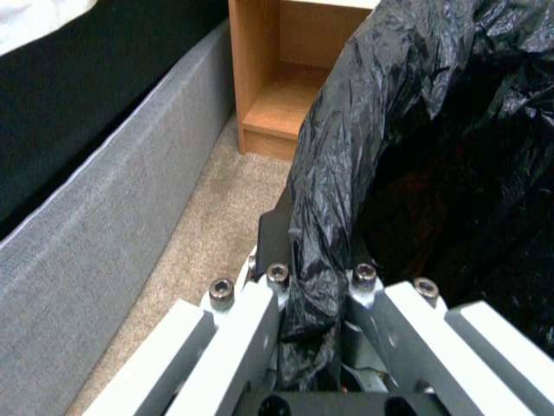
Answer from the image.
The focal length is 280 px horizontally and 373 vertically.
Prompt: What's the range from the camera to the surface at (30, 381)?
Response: 31.5 cm or so.

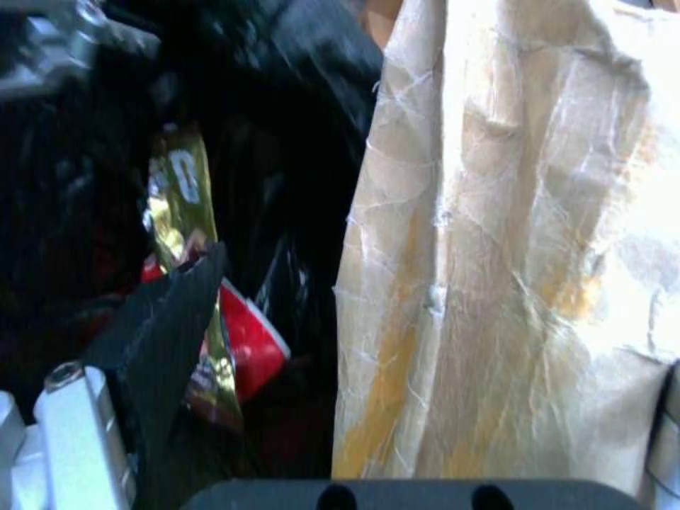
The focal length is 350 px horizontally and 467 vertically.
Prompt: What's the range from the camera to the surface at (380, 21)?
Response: 66.8 cm or so.

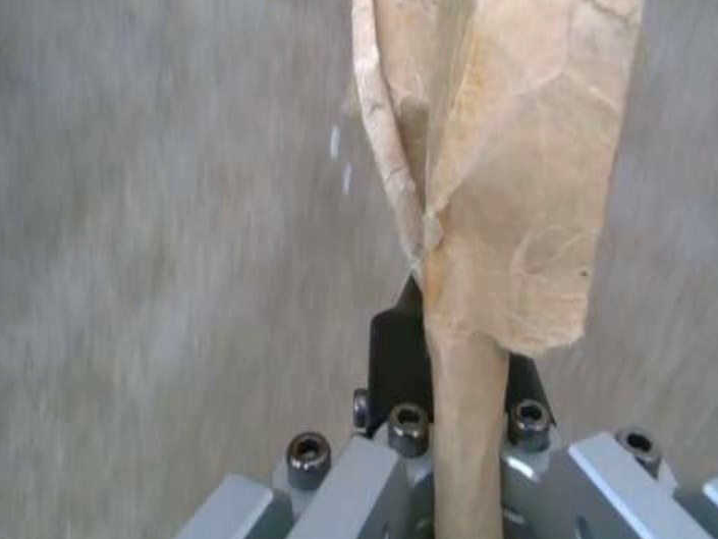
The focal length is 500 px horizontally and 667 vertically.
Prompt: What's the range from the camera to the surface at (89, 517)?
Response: 35.0 cm or so.

